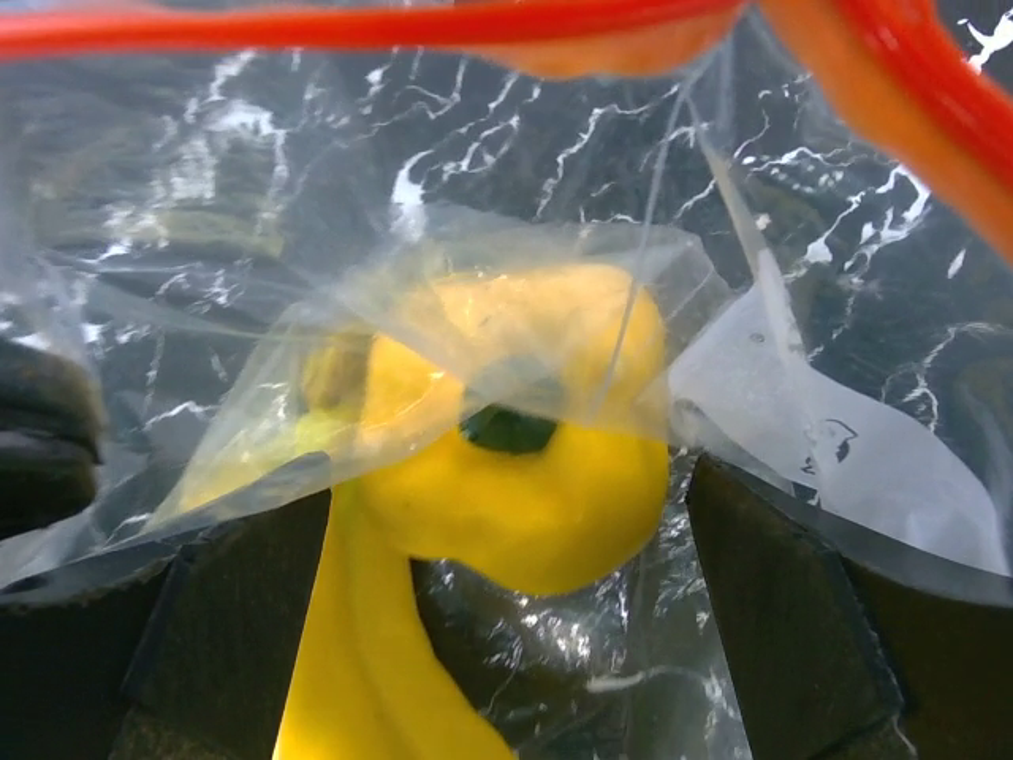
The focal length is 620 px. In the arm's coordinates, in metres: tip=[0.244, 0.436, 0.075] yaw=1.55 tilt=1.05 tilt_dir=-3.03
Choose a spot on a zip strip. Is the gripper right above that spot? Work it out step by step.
Zip strip: at (396, 29)
Spot straight below the gripper: (505, 467)
Error right in the picture ≈ -0.054 m
Error up in the picture ≈ 0.168 m
Picture right, in the arm's axes = (cos(yaw), sin(yaw)) = (cos(1.55), sin(1.55)) = (0.021, 1.000)
Picture up, in the arm's axes = (-sin(yaw), cos(yaw)) = (-1.000, 0.021)
Move = error right × picture right + error up × picture up = -0.054 × (0.021, 1.000) + 0.168 × (-1.000, 0.021) = (-0.169, -0.050) m
Goal = tip + move = (0.244, 0.436) + (-0.169, -0.050) = (0.075, 0.386) m
Length of the move = √((-0.169)² + (-0.050)²) = 0.176 m
Lined up (within 0.02 m)? 0.176 ≥ 0.02, so no
